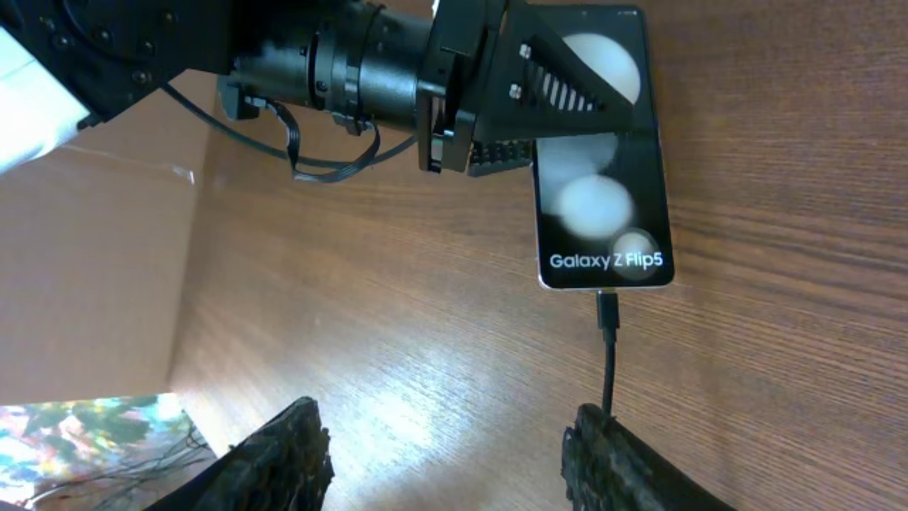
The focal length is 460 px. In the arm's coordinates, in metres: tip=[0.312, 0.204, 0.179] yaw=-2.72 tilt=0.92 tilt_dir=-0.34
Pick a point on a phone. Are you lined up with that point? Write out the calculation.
Phone: pixel (603, 232)
Where the gripper would land if lowered straight down: (711, 368)
Offset right in the image ≈ -0.031 m
Offset up in the image ≈ 0.066 m
Image right, in the arm's axes = (cos(yaw), sin(yaw)) = (cos(-2.72), sin(-2.72)) = (-0.912, -0.409)
Image up, in the arm's axes = (-sin(yaw), cos(yaw)) = (0.409, -0.912)
Move = offset right * image right + offset up * image up = -0.031 * (-0.912, -0.409) + 0.066 * (0.409, -0.912) = (0.055, -0.048) m
New position = tip + move = (0.312, 0.204) + (0.055, -0.048) = (0.367, 0.156) m
Distance to move = sqrt(0.055^2 + (-0.048)^2) = 0.073 m
Lined up (within 0.02 m)? 0.073 >= 0.02, so no
